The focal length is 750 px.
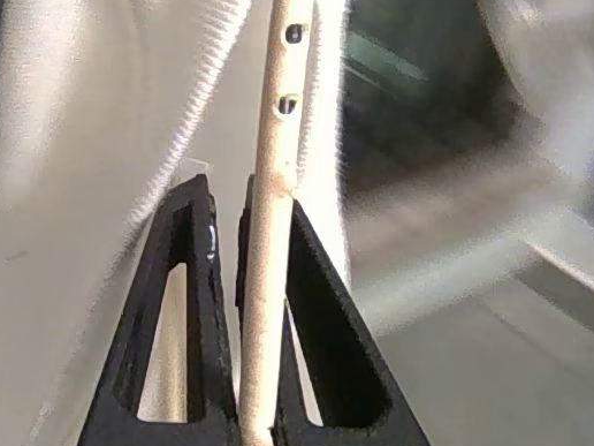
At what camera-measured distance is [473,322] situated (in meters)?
1.45

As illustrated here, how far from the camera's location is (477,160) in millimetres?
1340

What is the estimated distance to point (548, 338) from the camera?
146.9 centimetres

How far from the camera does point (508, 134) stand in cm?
137.5

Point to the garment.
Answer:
(113, 96)

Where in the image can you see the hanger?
(269,269)

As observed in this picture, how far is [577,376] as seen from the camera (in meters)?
1.40

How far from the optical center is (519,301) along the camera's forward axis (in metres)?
1.55

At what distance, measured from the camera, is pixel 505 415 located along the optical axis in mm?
1269

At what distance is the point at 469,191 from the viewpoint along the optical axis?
134.3 centimetres

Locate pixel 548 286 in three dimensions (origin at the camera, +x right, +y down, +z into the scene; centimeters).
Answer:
(48.0, 12.4, 157.8)

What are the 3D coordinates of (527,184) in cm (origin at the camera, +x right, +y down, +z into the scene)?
(39.8, -6.7, 142.5)
